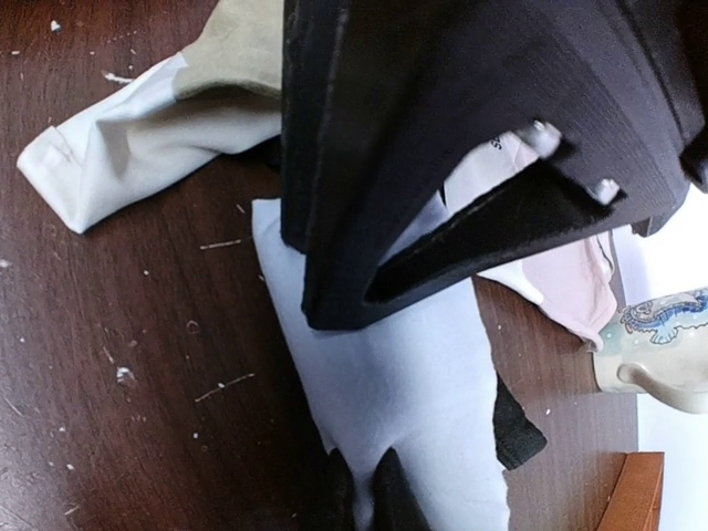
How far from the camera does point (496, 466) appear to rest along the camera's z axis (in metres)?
0.086

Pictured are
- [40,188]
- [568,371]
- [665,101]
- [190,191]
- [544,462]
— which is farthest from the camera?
[568,371]

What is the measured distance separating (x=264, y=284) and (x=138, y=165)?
1.91 inches

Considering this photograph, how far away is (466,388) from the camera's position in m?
0.087

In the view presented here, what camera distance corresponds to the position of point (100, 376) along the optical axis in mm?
72

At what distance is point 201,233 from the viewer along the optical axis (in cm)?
9.7

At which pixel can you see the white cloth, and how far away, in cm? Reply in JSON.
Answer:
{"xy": [398, 365], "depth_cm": 8.5}

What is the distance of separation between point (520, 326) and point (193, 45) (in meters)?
0.195

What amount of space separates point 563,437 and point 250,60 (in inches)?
10.66

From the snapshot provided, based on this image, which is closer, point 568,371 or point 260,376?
point 260,376

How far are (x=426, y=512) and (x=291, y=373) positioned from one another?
0.054 meters

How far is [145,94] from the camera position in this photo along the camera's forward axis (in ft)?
0.218

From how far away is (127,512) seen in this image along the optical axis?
6.7 centimetres

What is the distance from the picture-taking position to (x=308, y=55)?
0.184 ft

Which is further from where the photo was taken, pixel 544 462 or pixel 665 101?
pixel 544 462

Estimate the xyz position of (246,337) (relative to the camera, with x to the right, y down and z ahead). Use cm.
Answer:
(-3.1, 2.1, 9.9)

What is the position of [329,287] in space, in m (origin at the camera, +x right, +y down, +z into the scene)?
(-0.005, 0.004, 0.064)

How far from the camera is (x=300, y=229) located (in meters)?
0.088
